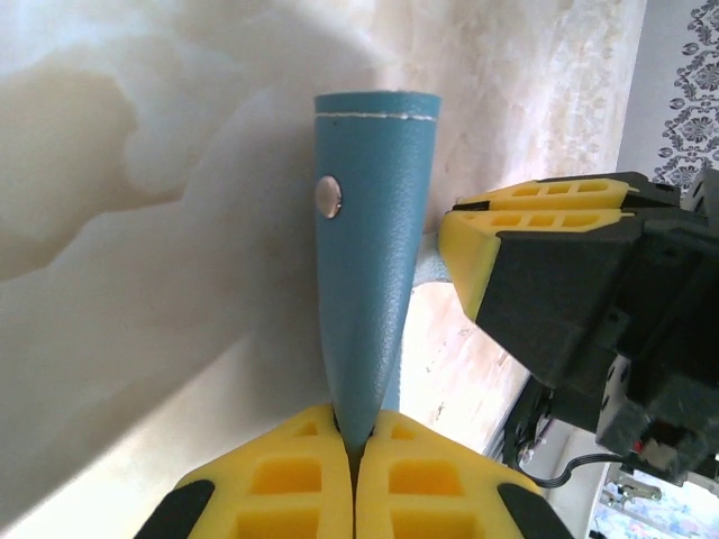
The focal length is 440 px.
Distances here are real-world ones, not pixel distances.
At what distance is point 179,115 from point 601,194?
0.139 metres

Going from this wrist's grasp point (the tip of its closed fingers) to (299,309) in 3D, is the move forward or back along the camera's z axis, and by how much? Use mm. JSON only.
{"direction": "forward", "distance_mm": 32}

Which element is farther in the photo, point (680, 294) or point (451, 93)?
point (451, 93)

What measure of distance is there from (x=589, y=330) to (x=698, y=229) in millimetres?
40

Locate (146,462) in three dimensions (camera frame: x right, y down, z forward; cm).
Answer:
(-4.5, 4.2, 9.6)

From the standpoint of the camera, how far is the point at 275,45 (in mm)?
98

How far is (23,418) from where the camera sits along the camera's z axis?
0.075m

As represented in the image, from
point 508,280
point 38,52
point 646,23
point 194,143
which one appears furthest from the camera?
point 646,23

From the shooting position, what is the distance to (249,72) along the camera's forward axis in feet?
0.311

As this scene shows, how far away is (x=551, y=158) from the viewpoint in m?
0.299

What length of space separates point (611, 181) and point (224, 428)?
158 millimetres

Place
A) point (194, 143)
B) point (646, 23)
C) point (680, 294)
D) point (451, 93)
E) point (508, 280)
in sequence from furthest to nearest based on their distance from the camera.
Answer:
point (646, 23) > point (451, 93) > point (508, 280) > point (680, 294) > point (194, 143)

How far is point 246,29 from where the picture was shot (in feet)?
0.301

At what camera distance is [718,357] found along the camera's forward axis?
0.375 ft

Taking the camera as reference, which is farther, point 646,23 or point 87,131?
point 646,23

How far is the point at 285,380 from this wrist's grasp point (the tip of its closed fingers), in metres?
0.040

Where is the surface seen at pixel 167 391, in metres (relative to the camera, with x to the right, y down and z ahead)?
(-0.041, 0.026, 0.097)

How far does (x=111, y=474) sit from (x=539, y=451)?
21.16 inches

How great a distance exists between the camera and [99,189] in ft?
0.250

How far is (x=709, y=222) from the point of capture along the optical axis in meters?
0.120

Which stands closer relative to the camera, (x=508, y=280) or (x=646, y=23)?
(x=508, y=280)

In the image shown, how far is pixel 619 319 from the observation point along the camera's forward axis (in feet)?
0.427

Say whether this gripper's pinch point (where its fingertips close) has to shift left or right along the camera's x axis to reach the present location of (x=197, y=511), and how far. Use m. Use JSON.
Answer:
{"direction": "left", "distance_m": 0.021}

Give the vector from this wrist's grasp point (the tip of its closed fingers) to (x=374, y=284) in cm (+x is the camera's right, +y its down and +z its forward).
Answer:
(0.3, -3.2, -2.3)

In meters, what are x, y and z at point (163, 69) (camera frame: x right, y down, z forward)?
(-0.035, -0.037, 0.080)

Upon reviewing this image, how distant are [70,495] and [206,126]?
0.253 ft

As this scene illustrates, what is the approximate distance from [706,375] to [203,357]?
12.3cm
